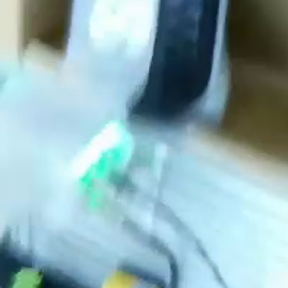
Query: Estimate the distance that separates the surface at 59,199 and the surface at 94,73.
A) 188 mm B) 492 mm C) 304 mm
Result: C
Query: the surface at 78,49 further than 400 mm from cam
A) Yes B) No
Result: B
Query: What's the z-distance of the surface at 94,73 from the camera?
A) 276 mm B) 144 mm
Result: A
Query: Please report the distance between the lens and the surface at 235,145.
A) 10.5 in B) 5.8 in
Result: A
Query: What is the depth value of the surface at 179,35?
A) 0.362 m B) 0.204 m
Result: B
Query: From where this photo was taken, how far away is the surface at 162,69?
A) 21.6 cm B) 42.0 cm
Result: A
